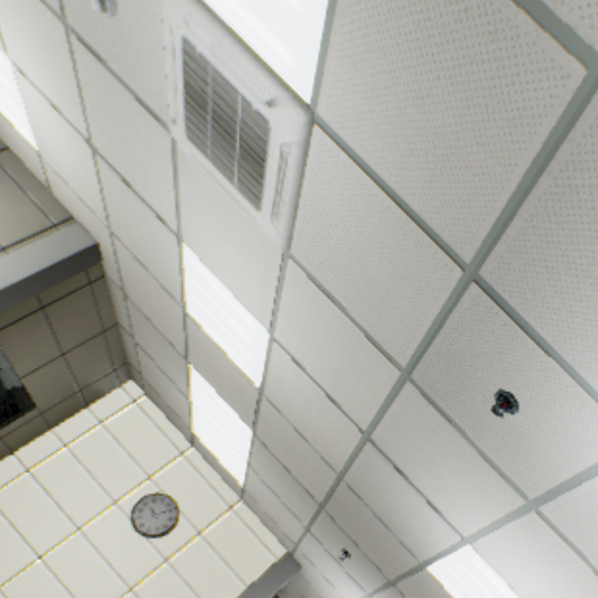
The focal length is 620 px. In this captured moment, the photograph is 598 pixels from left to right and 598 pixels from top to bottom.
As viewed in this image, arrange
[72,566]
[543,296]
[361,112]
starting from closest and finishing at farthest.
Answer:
1. [543,296]
2. [361,112]
3. [72,566]

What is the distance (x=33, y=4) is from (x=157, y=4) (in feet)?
5.19

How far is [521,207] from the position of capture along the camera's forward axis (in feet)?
7.16

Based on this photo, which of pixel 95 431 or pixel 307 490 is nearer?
pixel 307 490

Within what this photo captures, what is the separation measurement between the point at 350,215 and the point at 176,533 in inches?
251

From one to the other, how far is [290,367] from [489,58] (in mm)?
2969

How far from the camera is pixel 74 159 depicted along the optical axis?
575 centimetres

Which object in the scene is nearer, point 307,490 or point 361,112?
point 361,112

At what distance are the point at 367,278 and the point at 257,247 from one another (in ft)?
3.29

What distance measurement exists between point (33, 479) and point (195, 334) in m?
3.91

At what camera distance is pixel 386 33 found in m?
2.33

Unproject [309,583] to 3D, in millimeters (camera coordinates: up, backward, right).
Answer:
(-3977, -8275, 144)

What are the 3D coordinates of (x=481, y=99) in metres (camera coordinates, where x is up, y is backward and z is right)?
(0.66, -2.12, 0.63)

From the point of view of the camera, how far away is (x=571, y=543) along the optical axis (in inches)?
116

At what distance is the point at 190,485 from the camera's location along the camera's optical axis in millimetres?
8455

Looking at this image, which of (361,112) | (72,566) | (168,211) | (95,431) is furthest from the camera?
(95,431)

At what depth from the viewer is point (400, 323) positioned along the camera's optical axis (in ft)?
10.4

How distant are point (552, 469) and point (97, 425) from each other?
7.19m

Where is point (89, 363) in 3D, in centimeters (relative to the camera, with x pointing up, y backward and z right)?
(-85, -813, -245)

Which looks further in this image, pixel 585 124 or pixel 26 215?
pixel 26 215

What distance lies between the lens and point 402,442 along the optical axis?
3864mm

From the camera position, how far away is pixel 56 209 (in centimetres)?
675

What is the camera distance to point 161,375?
777 cm
